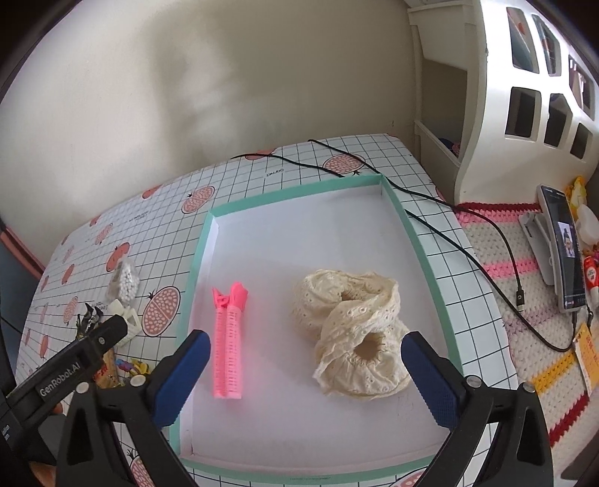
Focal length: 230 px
Of the point at column 343, row 209 and the point at column 314, row 402, the more remote from the camera is the point at column 343, row 209.
Seen from the camera, the point at column 288, row 417 lies at a depth of 0.140m.
The vector from the point at column 219, row 319 to the point at column 314, row 402 has a length of 0.104m.
